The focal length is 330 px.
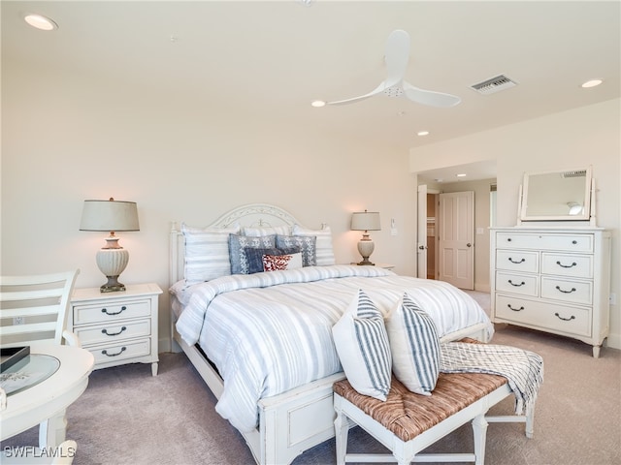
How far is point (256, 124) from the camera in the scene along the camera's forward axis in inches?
151

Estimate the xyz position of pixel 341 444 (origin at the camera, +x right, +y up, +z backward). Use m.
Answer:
(0.15, -1.04, -1.63)

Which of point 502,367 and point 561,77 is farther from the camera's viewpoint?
point 561,77

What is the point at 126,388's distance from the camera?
2.51 m

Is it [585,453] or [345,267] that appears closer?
[585,453]

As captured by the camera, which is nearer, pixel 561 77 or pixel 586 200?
pixel 561 77

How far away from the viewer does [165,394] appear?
2.43m

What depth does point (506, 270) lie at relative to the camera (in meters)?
3.77

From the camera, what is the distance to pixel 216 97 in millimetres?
3227

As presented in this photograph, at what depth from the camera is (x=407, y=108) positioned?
11.7 feet

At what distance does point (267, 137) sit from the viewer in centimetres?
392

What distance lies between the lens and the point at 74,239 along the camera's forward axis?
2.84 m

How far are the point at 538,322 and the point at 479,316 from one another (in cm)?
149

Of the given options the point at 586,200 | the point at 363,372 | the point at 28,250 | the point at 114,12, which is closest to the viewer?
the point at 363,372

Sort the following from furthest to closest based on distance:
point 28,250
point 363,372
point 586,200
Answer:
1. point 586,200
2. point 28,250
3. point 363,372

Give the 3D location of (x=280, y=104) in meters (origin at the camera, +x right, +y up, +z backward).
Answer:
(-0.30, 1.32, -3.40)

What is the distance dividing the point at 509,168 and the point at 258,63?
334 cm

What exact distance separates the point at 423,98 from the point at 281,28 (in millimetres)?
1090

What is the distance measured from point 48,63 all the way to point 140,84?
653mm

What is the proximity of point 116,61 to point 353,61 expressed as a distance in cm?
183

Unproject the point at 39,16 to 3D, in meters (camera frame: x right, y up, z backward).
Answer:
(-1.65, 1.31, -2.01)

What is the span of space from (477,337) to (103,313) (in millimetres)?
2858

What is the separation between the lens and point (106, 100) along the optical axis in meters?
2.97
